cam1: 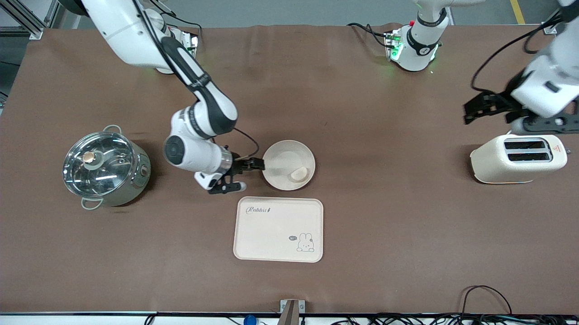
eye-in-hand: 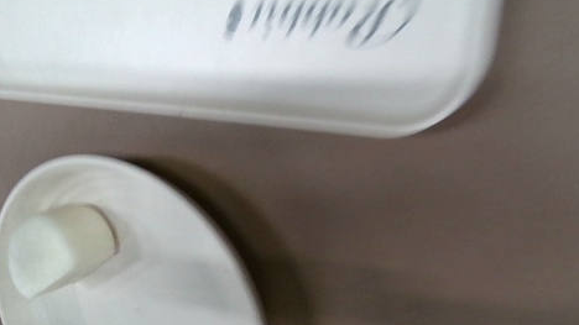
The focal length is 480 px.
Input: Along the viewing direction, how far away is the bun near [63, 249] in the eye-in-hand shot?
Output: 25.1 cm.
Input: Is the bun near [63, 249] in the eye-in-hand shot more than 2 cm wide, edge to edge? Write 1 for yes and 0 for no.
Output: 1
